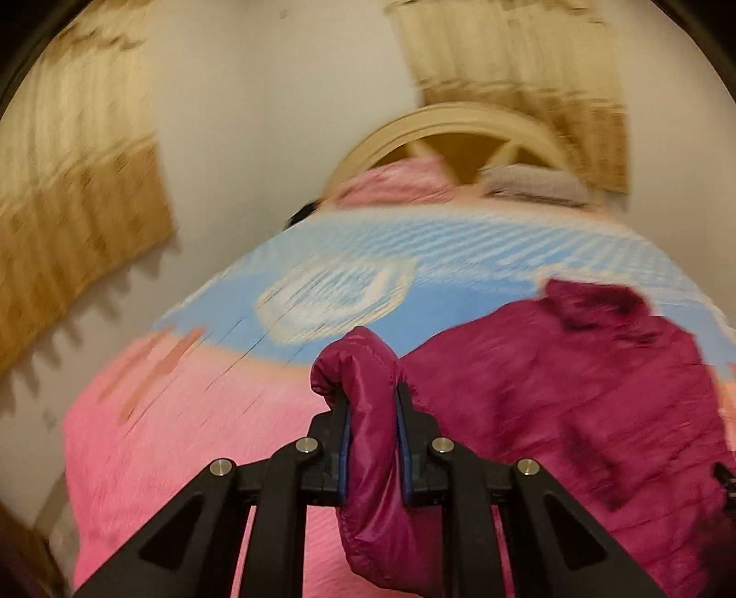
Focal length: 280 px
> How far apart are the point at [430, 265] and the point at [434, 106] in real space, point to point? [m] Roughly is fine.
1.34 meters
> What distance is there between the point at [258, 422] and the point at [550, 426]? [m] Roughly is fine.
0.33 meters
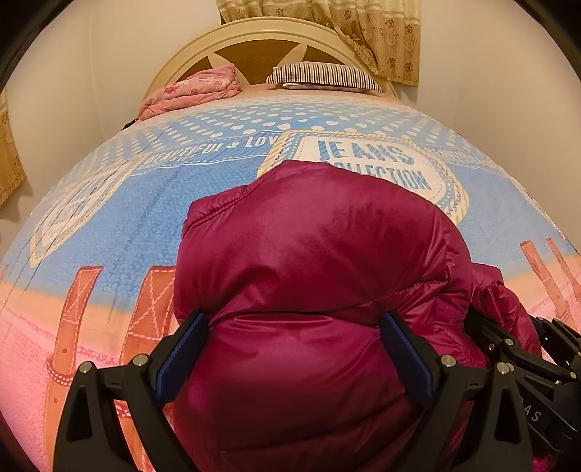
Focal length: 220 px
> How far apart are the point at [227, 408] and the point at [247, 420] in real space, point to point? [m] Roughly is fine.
0.01 meters
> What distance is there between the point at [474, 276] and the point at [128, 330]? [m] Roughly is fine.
0.26 meters
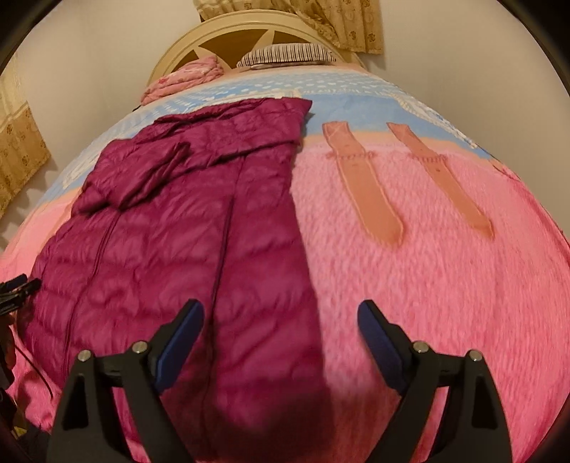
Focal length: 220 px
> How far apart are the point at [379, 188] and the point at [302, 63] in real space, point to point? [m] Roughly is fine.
1.36 meters
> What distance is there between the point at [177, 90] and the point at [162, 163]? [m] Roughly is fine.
1.31 meters
